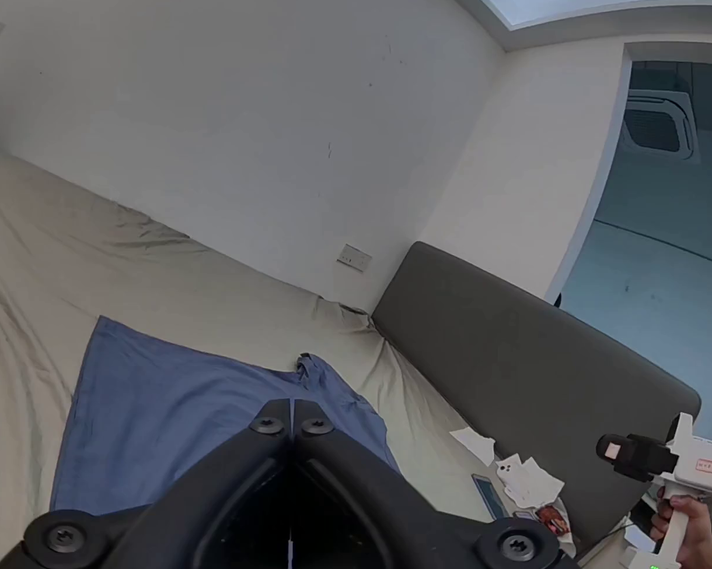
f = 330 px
Kindly provide the distance between the spot at 418,270 and the spot at 109,219. In centimeters, please. Reply in plain English. It comes to 137.6 centimetres.
Report the depth value at the spot at 282,140. In centimeters, please. Reply in plain English. I'd estimate 132.2 centimetres.
What's the front-to-back distance from the spot at 215,356 to the spot at 109,219, relative to the camera? In centimeters, please. Reply in plain English. The spot at 109,219 sits 27.0 centimetres further back.
Am I right that the spot at 418,270 is closer to the camera than the spot at 68,417, or not? Yes or no? No
The spot at 301,363 is how far from the camera? In centimeters, please. Reply in plain English. 82.7 centimetres, roughly.
camera to the spot at 418,444 distance pls
In centimeters, please. Reply in plain English. 79.7 centimetres.
how far is it the spot at 282,140 to the spot at 418,444
In centimeters, please. Reply in plain English. Approximately 125.9 centimetres.
